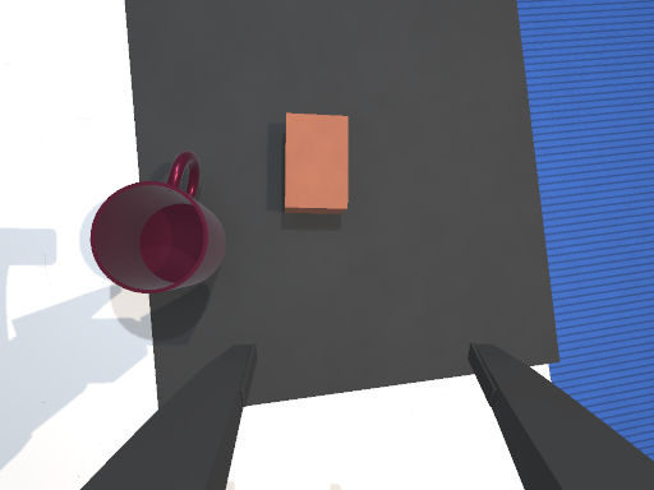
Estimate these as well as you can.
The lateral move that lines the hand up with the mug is 176 millimeters left.
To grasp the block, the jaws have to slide left.
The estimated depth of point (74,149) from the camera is 377 millimeters.
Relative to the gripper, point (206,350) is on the left.
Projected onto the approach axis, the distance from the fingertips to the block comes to 259 millimeters.
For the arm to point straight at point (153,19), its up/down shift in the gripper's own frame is 123 millimeters up.
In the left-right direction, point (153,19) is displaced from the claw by 186 millimeters left.
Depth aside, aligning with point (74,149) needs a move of 255 millimeters left and 9 millimeters up.
